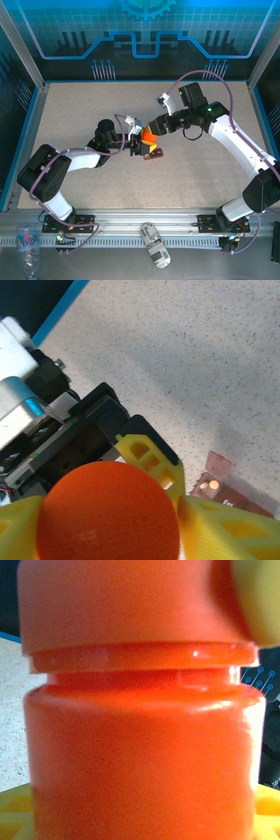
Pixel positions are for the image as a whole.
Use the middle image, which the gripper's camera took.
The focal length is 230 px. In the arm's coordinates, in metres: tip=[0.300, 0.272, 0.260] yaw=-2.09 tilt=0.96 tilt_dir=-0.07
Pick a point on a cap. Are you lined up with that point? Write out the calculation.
Cap: at (108, 514)
Going straight down, the gripper lands at: (112, 507)
Error right in the picture ≈ 0.006 m
Error up in the picture ≈ -0.002 m
Picture right, in the arm's axes = (cos(yaw), sin(yaw)) = (cos(-2.09), sin(-2.09)) = (-0.496, -0.868)
Picture up, in the arm's axes = (-sin(yaw), cos(yaw)) = (0.868, -0.496)
Move = error right * picture right + error up * picture up = 0.006 * (-0.496, -0.868) + (-0.002) * (0.868, -0.496) = (-0.005, -0.004) m
Goal = tip + move = (0.300, 0.272) + (-0.005, -0.004) = (0.295, 0.268) m
Length of the move = sqrt((-0.005)^2 + (-0.004)^2) = 0.006 m
Lined up (within 0.02 m)? 0.006 < 0.02, so yes
